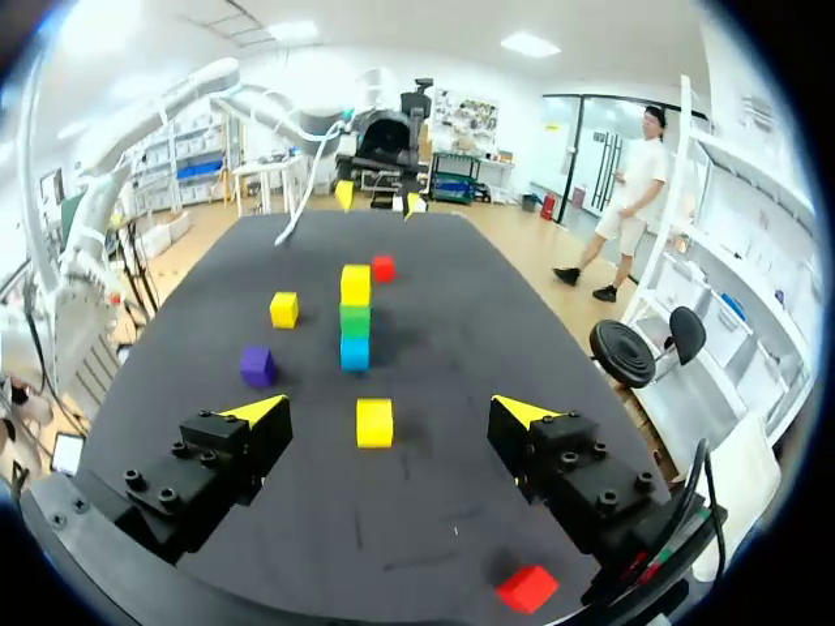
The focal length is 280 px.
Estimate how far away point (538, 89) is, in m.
3.356
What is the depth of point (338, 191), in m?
0.363
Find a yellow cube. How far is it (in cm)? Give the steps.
Pixel: (375, 414)
Edges: (356, 423), (392, 423)
Size in the image = 392 - 356 = 36 px
Physical size ≈ 2.9 cm
Depth = focal length · physical size / size in the image = 280 · 2.9 / 36 = 22.6 cm
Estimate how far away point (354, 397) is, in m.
0.268
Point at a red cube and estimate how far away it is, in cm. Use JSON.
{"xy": [384, 270], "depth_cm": 44.9}
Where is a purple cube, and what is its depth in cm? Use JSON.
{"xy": [258, 372], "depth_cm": 24.7}
